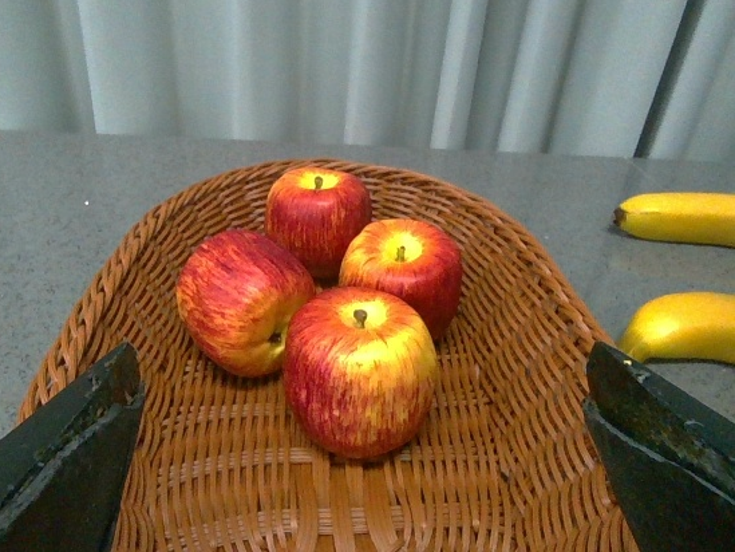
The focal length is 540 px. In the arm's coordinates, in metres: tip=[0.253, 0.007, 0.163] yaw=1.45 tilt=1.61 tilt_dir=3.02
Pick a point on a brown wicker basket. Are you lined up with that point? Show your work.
Brown wicker basket: at (501, 472)
Going straight down, the gripper lands: below the picture
Gap right in the picture ≈ 0.085 m
Gap up in the picture ≈ 0.084 m
Picture right, in the arm's axes = (cos(yaw), sin(yaw)) = (cos(1.45), sin(1.45)) = (0.121, 0.993)
Picture up, in the arm's axes = (-sin(yaw), cos(yaw)) = (-0.993, 0.121)
Move = gap right × picture right + gap up × picture up = 0.085 × (0.121, 0.993) + 0.084 × (-0.993, 0.121) = (-0.073, 0.095) m
Target = tip + move = (0.253, 0.007) + (-0.073, 0.095) = (0.180, 0.102) m
Distance to move = √((-0.073)² + 0.095²) = 0.120 m
Lined up (within 0.02 m)? 0.120 ≥ 0.02, so no
